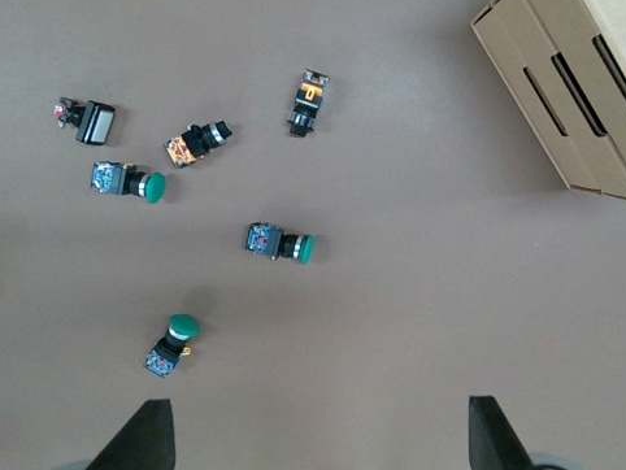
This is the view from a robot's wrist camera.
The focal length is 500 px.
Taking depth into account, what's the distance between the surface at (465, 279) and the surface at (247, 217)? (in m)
0.293 metres
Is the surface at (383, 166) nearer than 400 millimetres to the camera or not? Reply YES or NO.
NO
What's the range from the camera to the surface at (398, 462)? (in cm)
69.6 centimetres
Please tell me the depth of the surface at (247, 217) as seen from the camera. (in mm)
648 millimetres
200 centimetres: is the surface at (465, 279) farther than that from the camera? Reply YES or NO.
NO
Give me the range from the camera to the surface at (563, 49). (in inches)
16.4 inches
